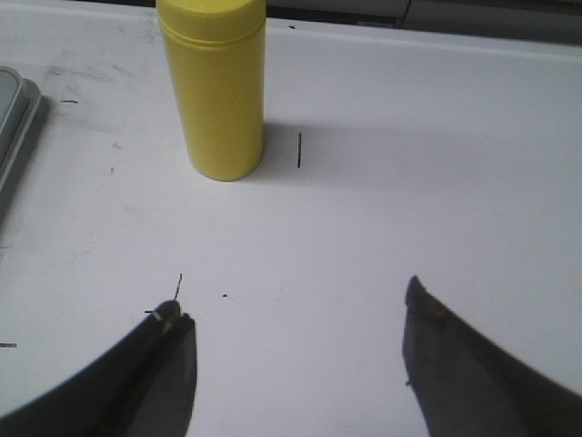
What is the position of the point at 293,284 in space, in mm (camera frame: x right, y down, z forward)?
(4, 57, 331)

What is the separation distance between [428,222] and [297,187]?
110 millimetres

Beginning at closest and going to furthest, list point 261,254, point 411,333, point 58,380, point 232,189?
point 411,333 → point 58,380 → point 261,254 → point 232,189

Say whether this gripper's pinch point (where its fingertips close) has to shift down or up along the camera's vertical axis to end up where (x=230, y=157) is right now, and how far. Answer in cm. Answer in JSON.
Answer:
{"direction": "up", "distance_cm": 7.0}

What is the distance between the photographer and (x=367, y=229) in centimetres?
35.7

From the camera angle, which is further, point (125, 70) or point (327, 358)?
point (125, 70)

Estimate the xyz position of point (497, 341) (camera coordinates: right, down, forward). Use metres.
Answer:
(0.148, 0.095, 0.320)

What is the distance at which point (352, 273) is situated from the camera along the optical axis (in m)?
0.338

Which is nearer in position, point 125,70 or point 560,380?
point 560,380

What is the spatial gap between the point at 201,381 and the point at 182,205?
0.134 metres

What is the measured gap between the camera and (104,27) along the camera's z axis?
0.446m

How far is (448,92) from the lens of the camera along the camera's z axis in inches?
17.18

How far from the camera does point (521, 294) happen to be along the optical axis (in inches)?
13.32

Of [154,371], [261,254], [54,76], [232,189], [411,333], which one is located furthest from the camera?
[54,76]

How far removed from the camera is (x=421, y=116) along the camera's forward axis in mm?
419

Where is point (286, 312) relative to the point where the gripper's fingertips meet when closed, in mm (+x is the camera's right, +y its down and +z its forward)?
(-4, 43, 204)

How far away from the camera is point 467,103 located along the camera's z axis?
431 millimetres

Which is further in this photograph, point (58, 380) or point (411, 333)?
point (58, 380)

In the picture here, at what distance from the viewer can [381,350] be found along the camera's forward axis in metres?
0.312

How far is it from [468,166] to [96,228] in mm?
313

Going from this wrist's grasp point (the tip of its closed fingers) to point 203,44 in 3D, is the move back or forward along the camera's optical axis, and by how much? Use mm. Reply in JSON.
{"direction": "forward", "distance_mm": 126}

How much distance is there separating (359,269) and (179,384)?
25.2cm

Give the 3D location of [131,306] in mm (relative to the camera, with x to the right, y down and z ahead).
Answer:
(-110, 69, 316)

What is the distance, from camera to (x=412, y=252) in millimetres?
350

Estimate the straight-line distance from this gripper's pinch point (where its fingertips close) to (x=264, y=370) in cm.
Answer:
20.0

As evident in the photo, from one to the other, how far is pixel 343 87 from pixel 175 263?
22.9 cm

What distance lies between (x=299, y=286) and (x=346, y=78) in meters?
0.217
